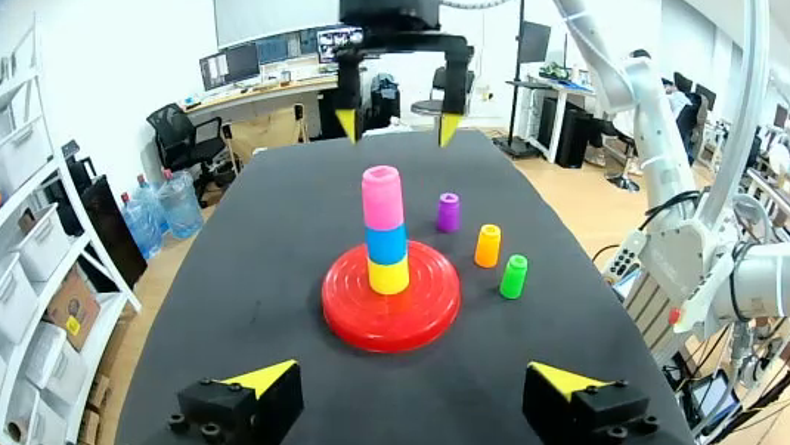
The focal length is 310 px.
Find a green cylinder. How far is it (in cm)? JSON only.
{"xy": [517, 268], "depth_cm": 35.3}
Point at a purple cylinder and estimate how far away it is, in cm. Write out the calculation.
Position in the image: (448, 213)
Edge pixels: (448, 192), (448, 231)
Apparent size = 231 − 192 = 39 px
Actual size ≈ 6.0 cm
Depth = focal length × actual size ÷ apparent size = 310 × 6.0 ÷ 39 = 47.7 cm
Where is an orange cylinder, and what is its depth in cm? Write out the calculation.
Position in the image: (490, 235)
Edge pixels: (484, 267), (492, 225)
Apparent size = √((492 − 484)² + (267 − 225)²) = 43 px
Actual size ≈ 5.9 cm
Depth = focal length × actual size ÷ apparent size = 310 × 5.9 ÷ 43 = 42.5 cm
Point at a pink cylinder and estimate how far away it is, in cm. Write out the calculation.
Position in the image: (383, 201)
Edge pixels: (379, 166), (384, 229)
Apparent size = √((384 − 379)² + (229 − 166)²) = 63 px
Actual size ≈ 6.2 cm
Depth = focal length × actual size ÷ apparent size = 310 × 6.2 ÷ 63 = 30.5 cm
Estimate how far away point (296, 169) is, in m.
0.711
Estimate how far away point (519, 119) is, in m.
3.027
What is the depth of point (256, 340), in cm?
33.2
